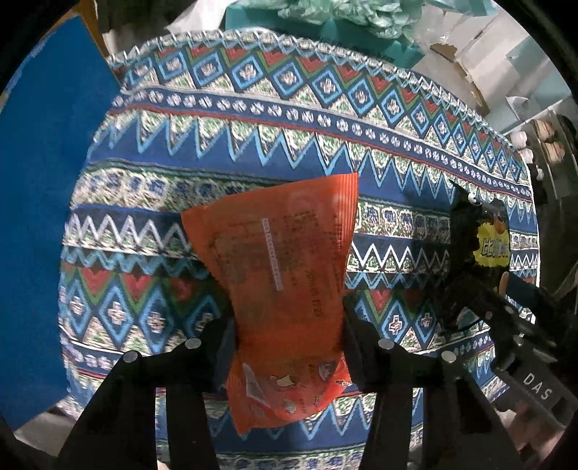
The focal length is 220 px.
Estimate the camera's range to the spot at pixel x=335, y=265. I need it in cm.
Depth: 10.6 centimetres.
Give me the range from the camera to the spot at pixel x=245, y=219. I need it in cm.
It's about 10.9 centimetres away.
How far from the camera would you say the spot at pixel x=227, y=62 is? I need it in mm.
That's 143 millimetres.
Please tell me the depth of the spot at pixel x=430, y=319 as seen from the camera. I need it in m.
Depth: 0.162 metres.
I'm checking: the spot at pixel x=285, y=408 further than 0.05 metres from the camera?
Yes
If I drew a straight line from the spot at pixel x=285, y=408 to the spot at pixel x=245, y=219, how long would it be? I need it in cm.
Close to 10.4 centimetres.
